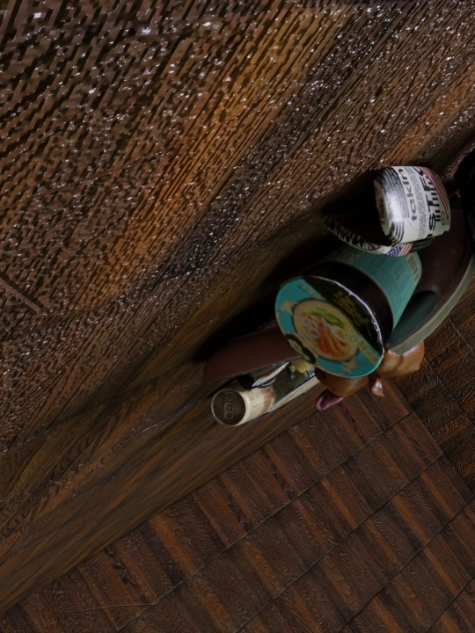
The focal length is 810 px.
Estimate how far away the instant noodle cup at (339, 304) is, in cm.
75.0
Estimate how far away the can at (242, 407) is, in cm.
117.8
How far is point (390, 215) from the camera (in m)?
0.651
